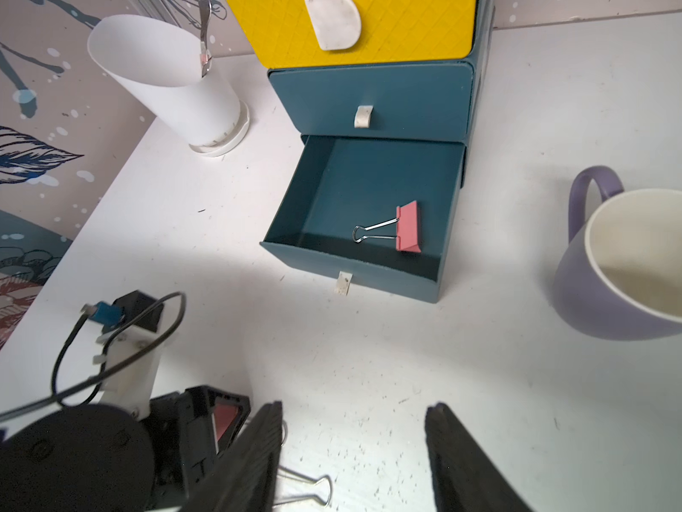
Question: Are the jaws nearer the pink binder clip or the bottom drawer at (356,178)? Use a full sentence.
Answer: For the pink binder clip versus the bottom drawer at (356,178), the item nearer the tool tip is the pink binder clip.

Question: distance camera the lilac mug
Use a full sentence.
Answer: The z-distance from the camera to the lilac mug is 21.6 cm.

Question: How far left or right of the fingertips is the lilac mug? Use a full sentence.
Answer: The left/right displacement of the lilac mug relative to the tool tip is 23.1 cm to the right.

